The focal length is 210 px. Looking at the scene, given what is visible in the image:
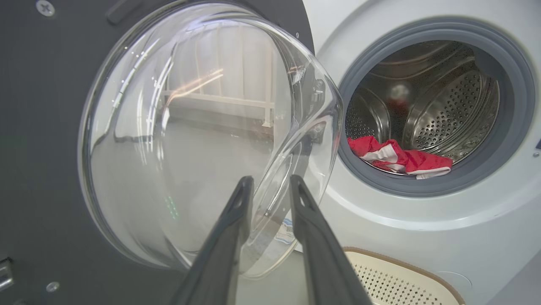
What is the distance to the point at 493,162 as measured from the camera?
1.172 feet

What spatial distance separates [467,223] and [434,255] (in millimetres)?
111

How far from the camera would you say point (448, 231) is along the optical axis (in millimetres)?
425

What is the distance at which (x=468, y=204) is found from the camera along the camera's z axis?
0.402 m

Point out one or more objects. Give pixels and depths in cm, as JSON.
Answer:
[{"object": "steel drum", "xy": [444, 102], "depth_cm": 61.8}]

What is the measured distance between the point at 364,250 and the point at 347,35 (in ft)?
1.623

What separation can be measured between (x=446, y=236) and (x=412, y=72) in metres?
0.475

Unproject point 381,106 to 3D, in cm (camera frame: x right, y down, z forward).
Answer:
(39.2, -14.5, 70.9)

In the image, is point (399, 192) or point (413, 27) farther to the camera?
point (399, 192)

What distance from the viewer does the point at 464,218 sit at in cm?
41.2

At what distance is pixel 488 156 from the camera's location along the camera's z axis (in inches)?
14.47

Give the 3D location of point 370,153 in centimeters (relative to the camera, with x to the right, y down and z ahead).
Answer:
(25.5, 1.3, 51.8)

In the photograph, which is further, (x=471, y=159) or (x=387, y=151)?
(x=387, y=151)

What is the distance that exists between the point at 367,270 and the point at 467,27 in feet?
1.796

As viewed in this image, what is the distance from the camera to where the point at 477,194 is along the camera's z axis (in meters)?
0.390

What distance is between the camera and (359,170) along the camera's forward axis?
47.6cm

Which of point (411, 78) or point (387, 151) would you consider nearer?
point (387, 151)

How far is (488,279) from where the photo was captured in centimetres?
42.5
